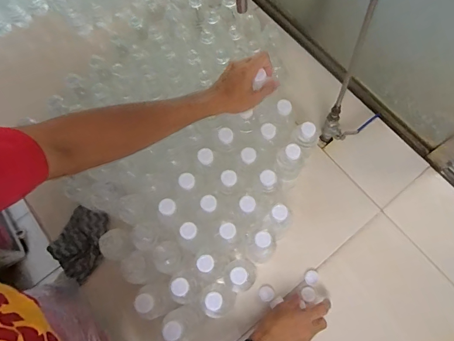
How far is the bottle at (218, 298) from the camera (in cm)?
59.6
